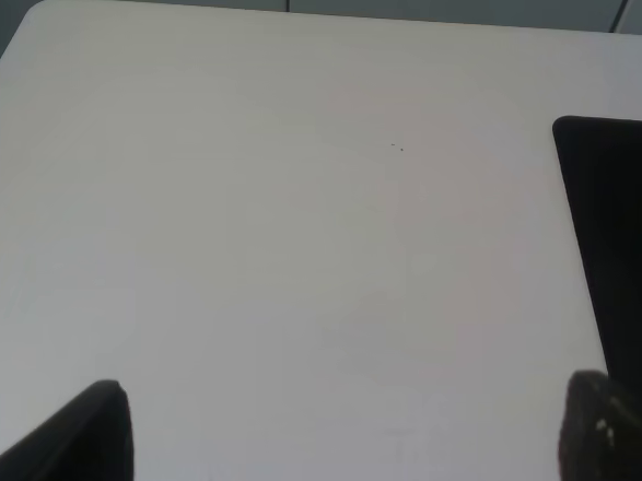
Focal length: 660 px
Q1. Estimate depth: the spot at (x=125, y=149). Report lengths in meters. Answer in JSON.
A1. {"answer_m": 0.525}

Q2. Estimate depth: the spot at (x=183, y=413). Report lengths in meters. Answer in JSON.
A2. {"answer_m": 0.393}

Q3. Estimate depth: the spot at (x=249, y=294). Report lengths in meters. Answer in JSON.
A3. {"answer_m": 0.448}

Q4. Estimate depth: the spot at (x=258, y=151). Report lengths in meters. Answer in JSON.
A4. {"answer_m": 0.533}

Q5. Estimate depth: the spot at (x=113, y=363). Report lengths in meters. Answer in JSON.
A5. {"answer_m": 0.410}

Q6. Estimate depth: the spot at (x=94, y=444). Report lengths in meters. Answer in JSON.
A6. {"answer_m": 0.096}

